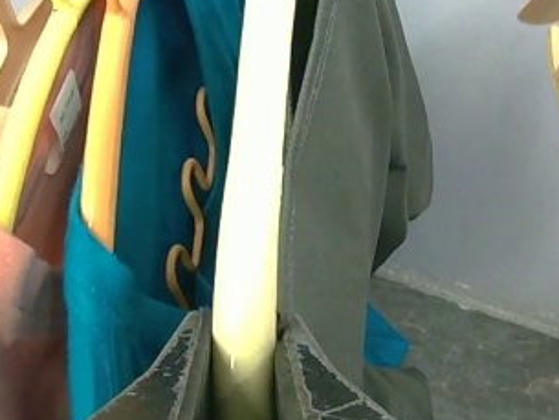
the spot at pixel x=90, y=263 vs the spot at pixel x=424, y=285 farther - The spot at pixel x=424, y=285
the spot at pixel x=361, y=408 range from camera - 93mm
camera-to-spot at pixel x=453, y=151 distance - 572mm
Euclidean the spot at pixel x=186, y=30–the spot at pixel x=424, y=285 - 450mm
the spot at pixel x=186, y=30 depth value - 340mm
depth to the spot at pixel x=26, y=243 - 221mm
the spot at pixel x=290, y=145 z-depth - 151mm
